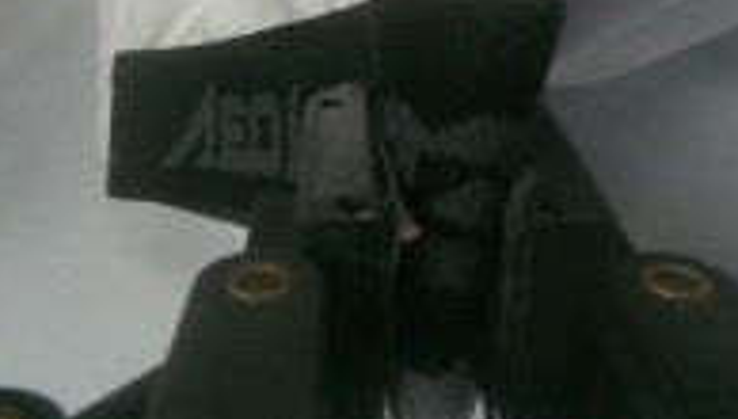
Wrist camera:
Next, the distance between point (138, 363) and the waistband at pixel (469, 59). About 15.9 cm apart.
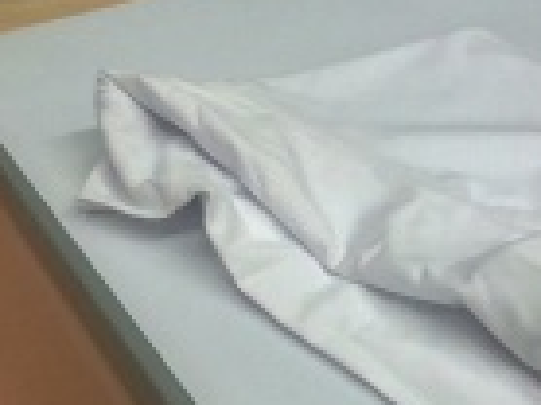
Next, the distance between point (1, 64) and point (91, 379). About 29.2 cm apart.
